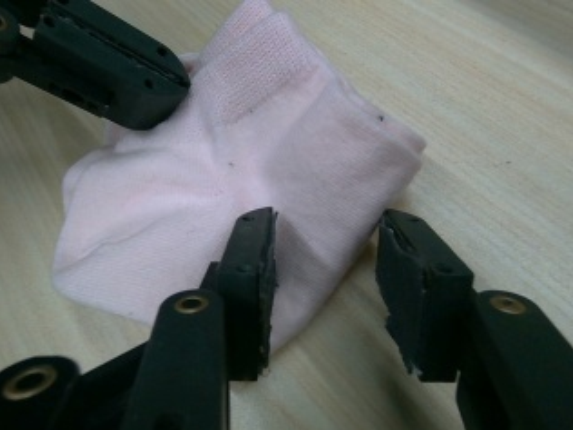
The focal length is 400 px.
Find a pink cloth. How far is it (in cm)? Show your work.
Position in the image: (272, 140)
Edges: (125, 315), (342, 78)
Apparent size = √((342 - 125)² + (315 - 78)²) = 321 px
Actual size ≈ 7.6 cm
Distance = focal length · actual size / apparent size = 400 · 7.6 / 321 = 9.5 cm
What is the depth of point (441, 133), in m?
0.125
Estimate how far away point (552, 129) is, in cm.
11.9
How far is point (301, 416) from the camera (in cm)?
10.2
